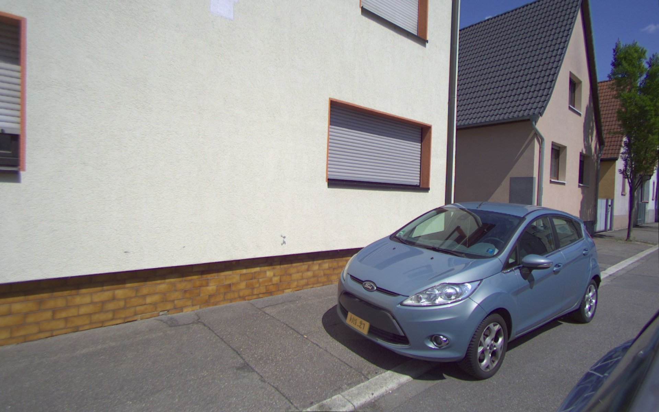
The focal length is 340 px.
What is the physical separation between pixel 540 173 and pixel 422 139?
21.0 ft

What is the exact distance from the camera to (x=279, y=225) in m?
4.74

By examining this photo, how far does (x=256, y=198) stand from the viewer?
450 centimetres

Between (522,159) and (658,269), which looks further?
(522,159)

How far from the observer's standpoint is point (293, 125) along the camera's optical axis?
482cm

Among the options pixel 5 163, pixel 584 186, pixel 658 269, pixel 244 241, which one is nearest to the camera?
pixel 5 163

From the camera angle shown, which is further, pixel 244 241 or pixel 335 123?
pixel 335 123

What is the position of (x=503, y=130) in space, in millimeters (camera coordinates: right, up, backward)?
(6026, 2320, -11540)

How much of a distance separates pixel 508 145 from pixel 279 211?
382 inches

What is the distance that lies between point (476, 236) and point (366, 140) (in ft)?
7.80

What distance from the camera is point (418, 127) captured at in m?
6.91

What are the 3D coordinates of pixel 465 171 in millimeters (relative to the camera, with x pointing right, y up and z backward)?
(5162, 1067, -12509)

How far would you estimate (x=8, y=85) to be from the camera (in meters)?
3.09

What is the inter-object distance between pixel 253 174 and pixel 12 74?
247cm

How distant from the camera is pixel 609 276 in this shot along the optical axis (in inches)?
288

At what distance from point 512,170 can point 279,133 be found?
954cm

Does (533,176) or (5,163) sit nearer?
(5,163)

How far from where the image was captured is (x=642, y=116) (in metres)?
13.7

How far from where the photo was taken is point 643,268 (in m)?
8.15

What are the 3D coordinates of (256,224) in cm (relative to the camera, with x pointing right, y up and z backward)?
(-92, -29, -452)

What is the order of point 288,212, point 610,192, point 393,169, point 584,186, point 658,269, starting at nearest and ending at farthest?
point 288,212, point 393,169, point 658,269, point 584,186, point 610,192

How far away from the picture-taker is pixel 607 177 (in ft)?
64.3

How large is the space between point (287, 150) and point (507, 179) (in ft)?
30.8
